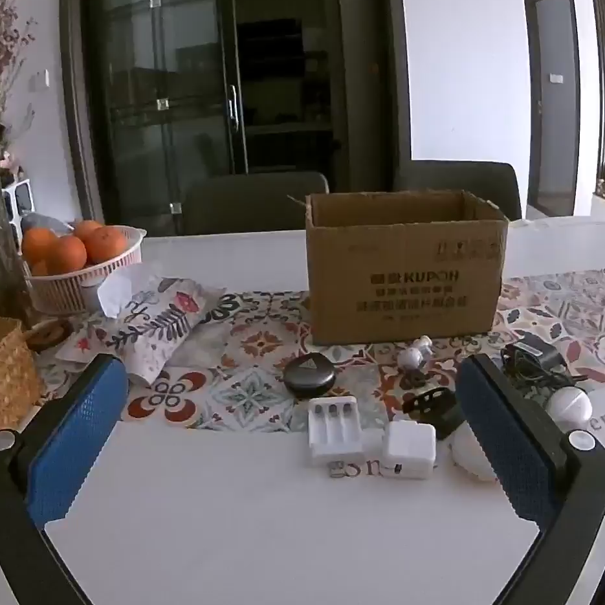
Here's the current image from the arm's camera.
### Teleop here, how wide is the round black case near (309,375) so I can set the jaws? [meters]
0.055

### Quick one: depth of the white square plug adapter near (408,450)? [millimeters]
277

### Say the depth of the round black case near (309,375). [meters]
0.387

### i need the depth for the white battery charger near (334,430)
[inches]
13.3

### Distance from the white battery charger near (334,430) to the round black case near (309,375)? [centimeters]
6.7

